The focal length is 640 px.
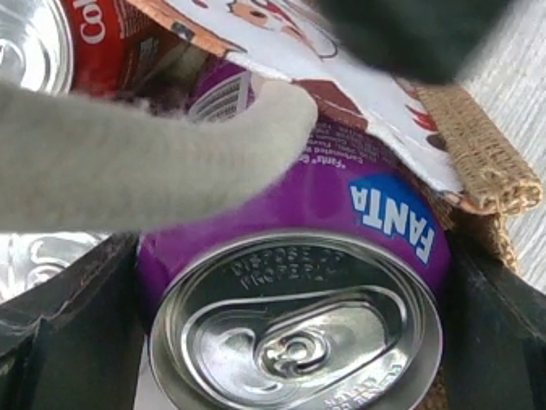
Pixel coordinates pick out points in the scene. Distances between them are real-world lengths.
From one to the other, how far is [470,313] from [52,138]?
7.6cm

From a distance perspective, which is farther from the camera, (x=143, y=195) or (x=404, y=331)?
(x=404, y=331)

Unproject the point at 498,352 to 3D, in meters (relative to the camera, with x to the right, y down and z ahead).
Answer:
(0.033, 0.022, 0.093)

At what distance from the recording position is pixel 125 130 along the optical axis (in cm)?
6.9

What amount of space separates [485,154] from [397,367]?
46 mm

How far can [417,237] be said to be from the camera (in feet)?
0.379

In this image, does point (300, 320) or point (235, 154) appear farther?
point (300, 320)

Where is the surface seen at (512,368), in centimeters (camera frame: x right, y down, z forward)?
(3.3, 2.3, 8.7)

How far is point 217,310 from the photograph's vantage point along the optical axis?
114 mm

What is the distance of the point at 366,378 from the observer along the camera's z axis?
0.124m

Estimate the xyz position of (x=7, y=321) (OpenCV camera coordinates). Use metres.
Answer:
(-0.038, 0.016, 0.092)

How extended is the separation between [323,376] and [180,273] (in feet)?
0.117

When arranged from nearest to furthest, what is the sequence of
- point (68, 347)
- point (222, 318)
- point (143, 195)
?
point (143, 195)
point (68, 347)
point (222, 318)

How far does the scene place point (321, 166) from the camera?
0.114 meters

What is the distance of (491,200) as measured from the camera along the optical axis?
11.4cm

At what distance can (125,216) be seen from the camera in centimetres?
7.1

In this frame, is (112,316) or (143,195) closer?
(143,195)

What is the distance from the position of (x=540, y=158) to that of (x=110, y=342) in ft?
0.689

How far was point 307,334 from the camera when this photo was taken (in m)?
0.118

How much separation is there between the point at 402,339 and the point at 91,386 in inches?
2.19

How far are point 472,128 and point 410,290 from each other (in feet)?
0.156

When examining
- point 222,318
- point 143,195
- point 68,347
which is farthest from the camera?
point 222,318

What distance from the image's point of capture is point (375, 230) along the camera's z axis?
10.9 centimetres
